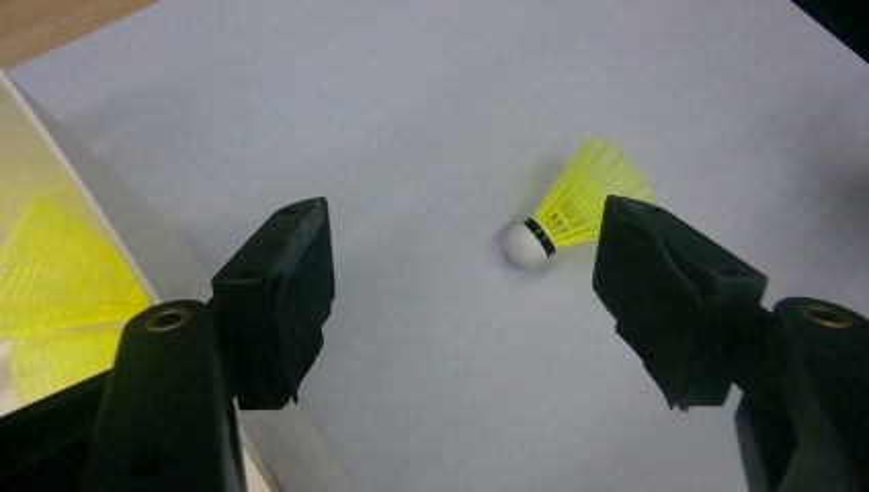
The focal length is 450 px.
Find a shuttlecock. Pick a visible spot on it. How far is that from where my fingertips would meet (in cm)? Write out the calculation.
Where the fingertips would meet: pixel (474, 254), depth ≈ 11.2 cm
Shuttlecock: pixel (574, 206), depth ≈ 25.5 cm
Forward = object depth - fingertip depth = 25.5 - 11.2 = 14.3 cm
Right of the fingertips ≈ 7.1 cm
Down from the fingertips ≈ -2.5 cm
Total distance = sqrt(forward^2 + right^2 + down^2) = sqrt(14.3^2 + 7.1^2 + (-2.5)^2) = 16.2 cm
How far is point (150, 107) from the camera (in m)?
0.277
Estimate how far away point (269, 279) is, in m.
0.073
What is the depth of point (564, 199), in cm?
25.8
